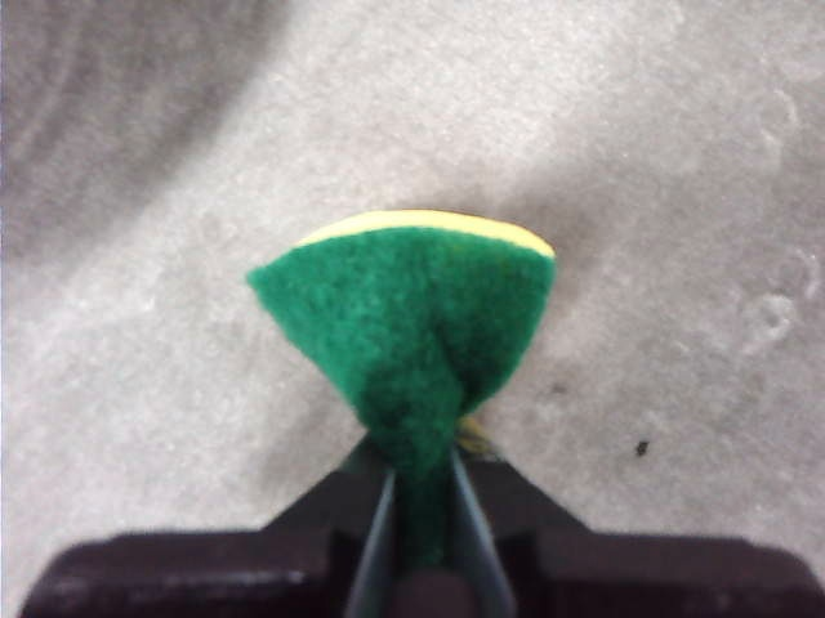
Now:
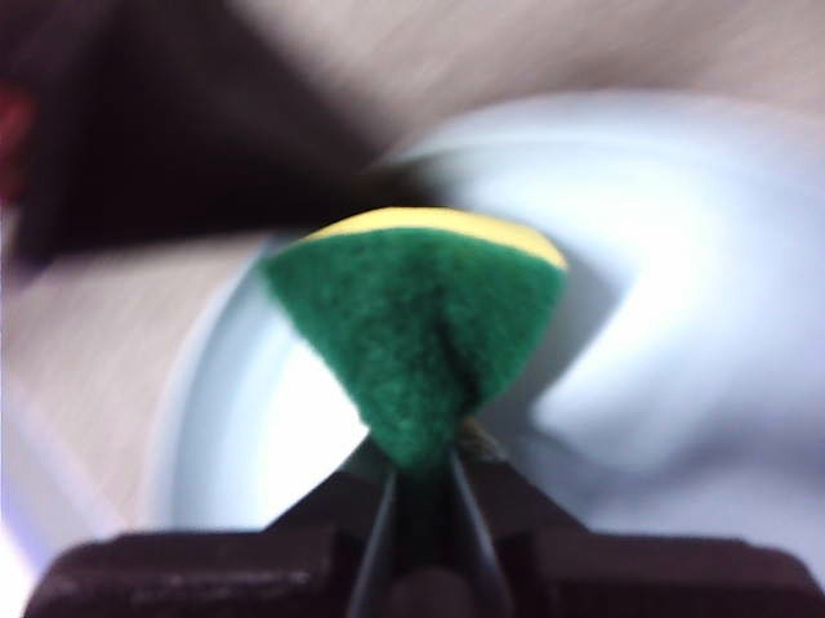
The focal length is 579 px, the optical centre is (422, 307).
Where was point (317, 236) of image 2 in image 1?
moved
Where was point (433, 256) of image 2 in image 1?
moved
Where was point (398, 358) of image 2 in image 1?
moved
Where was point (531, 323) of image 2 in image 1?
moved
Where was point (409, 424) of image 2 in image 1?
moved
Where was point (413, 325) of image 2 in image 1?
moved
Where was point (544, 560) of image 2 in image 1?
on the gripper
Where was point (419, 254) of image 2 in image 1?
moved
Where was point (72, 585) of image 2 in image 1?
on the gripper
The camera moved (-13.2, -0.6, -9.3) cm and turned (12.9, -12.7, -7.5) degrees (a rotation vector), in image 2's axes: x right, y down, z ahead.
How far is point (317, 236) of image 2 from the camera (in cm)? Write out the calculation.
In image 1: it moved, so can't triangulate
Estimated depth ≈ 16.2 cm
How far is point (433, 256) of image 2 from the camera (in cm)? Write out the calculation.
In image 1: it moved, so can't triangulate
Estimated depth ≈ 14.1 cm
